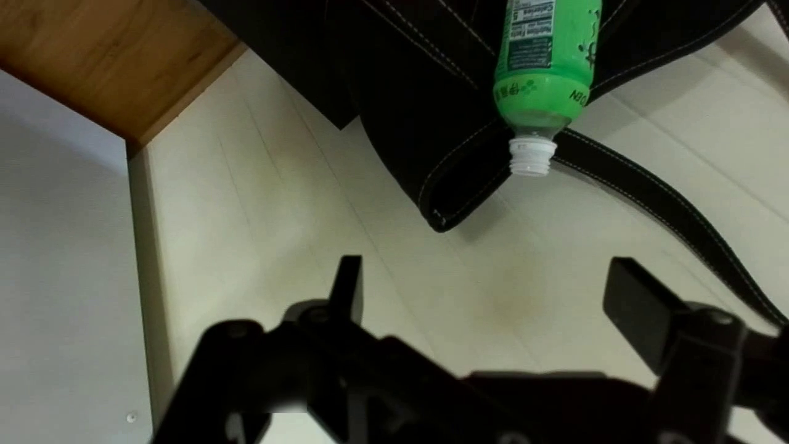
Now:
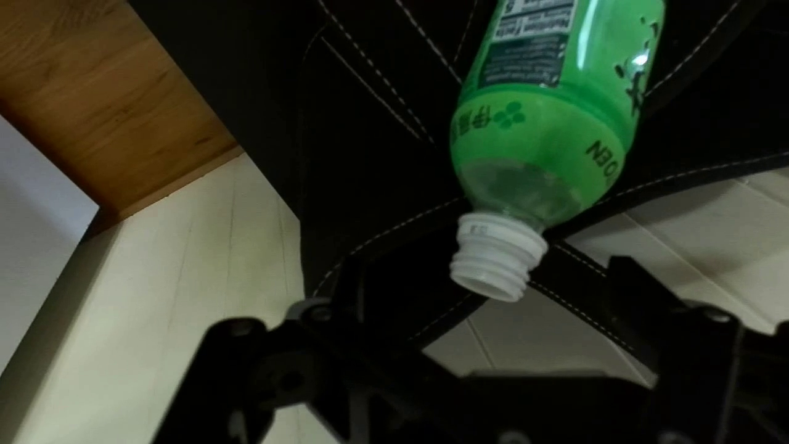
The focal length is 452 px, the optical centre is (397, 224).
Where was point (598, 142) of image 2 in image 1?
[574, 90]
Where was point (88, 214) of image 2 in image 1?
[119, 148]
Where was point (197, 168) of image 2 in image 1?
[196, 83]
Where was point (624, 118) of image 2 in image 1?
[586, 73]
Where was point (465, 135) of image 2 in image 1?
[506, 98]
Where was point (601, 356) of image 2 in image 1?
[578, 183]
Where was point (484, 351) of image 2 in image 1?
[501, 195]
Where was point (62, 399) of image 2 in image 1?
[189, 293]
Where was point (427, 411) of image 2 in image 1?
on the gripper
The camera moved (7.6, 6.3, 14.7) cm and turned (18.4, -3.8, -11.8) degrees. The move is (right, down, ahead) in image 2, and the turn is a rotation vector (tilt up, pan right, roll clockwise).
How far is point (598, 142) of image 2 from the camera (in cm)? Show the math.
In image 1: (574, 90)
Lens distortion: small
With the camera's turn undone = (574, 90) rotated by (-18.4, 3.8, 11.8) degrees = (613, 278)
Parallax in y = 278 - 142 = 136 px
Pixels from centre = 278 - 224 = 54 px
Depth = (focal length × move down - pixels from centre × move ahead) / parallax = (452 × 6.3 - 54 × 14.7) / 136 = (2847.6 - 793.8) / 136 = 2053.8 / 136 = 15.1 cm
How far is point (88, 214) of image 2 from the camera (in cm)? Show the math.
In image 1: (119, 148)
Lens distortion: small
With the camera's turn undone = (119, 148) rotated by (-18.4, 3.8, 11.8) degrees = (169, 244)
Parallax in x = 169 - 88 = 81 px
Pixels from centre = 169 - 397 = -228 px
Depth = (focal length × move right - pixels from centre × move ahead) / parallax = (452 × 7.6 - (-228) × 14.7) / 81 = (3435.2 - (-3351.6)) / 81 = 6786.8 / 81 = 83.8 cm
